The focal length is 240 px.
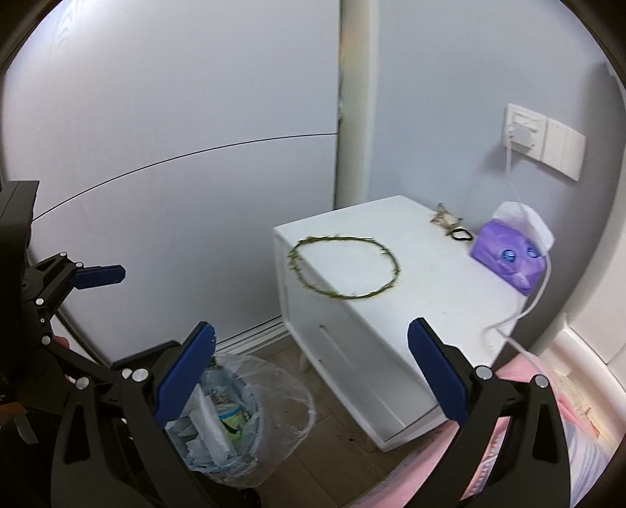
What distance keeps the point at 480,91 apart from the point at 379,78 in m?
0.246

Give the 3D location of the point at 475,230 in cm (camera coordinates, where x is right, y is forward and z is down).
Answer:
(32.9, 40.5, -5.9)

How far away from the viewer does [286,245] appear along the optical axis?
365mm

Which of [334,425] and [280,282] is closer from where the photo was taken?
[280,282]

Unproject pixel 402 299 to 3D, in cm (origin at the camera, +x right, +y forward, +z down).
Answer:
(10.5, 26.6, 4.7)

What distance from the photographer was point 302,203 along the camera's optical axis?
22.92 inches

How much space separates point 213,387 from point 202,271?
0.859 ft

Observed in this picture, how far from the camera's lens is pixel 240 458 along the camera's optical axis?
27.4cm

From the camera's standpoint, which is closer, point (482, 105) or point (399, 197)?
point (482, 105)

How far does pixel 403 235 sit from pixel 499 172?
232 millimetres

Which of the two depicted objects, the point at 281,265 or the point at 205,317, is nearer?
the point at 281,265

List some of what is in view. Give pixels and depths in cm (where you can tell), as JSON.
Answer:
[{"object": "white charging cable", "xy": [544, 281]}, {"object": "bin", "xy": [235, 422], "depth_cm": 35.0}, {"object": "nightstand", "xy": [430, 281], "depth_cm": 29.1}]

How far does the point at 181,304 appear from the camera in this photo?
0.530 metres

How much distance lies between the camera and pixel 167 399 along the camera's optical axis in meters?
0.058

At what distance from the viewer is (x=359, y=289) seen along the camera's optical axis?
0.279 meters

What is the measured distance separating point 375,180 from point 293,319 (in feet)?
1.278

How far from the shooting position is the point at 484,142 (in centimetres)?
32.3

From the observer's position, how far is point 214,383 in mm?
384
